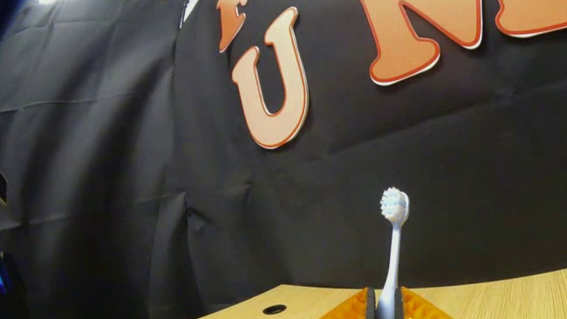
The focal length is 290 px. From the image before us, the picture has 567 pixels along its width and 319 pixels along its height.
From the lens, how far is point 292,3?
0.555 metres

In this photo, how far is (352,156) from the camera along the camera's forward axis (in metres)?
0.481

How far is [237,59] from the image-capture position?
2.469ft

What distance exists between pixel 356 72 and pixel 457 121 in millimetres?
197

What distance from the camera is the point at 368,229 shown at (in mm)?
482

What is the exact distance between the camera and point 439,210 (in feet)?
1.221

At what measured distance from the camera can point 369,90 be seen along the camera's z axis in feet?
1.413

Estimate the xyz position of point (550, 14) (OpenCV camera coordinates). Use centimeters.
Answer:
(30.8, -23.0, 18.4)

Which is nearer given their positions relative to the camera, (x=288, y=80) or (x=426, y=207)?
(x=426, y=207)

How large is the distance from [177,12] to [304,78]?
965mm

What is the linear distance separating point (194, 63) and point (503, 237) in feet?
3.456

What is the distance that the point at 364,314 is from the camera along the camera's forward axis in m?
0.104

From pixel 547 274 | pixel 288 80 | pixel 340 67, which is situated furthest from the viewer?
pixel 288 80

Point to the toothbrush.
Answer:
(391, 260)

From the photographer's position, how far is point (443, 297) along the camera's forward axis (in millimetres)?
350

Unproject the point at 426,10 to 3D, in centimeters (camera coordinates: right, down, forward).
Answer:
(18.8, -26.1, 32.2)

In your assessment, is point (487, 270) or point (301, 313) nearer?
point (487, 270)

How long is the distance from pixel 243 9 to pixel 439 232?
0.831 meters
